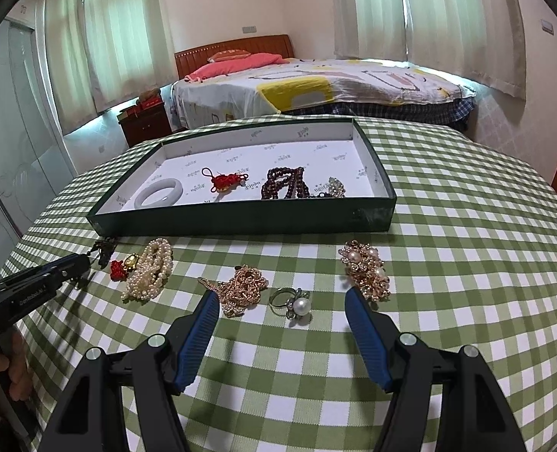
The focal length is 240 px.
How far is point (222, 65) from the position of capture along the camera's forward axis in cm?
174.8

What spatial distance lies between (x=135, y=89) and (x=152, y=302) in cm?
254.3

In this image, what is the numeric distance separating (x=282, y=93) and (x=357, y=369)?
60.6cm

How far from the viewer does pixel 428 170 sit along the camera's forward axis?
254 mm

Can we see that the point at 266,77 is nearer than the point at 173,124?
Yes

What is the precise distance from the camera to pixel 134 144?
6.019 feet

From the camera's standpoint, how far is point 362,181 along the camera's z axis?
0.242 m

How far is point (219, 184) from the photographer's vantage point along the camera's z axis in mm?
251

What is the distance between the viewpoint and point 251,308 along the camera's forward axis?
0.488ft

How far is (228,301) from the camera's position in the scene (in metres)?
0.152

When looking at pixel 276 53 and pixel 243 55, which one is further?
pixel 276 53

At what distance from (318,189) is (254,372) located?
18.3 centimetres

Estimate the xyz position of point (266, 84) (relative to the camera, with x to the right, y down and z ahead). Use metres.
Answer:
(-0.032, -0.368, 0.531)

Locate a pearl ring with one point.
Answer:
(294, 305)

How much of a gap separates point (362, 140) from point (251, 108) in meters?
0.391

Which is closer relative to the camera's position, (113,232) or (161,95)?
(113,232)

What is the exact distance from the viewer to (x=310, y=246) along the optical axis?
0.607 ft

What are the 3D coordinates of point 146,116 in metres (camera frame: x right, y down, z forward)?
(-1.209, -1.021, 1.745)
